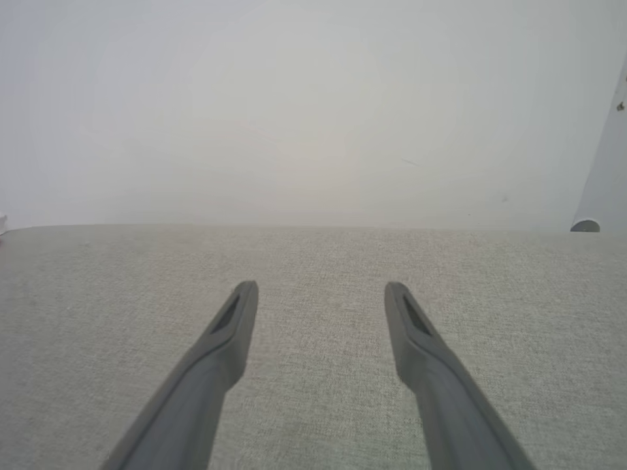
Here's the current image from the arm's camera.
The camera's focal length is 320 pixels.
distance from the surface at column 212, row 162 to the surface at column 63, row 103	292 mm
plain wall (x, y)	column 292, row 97
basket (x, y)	can't see any basket
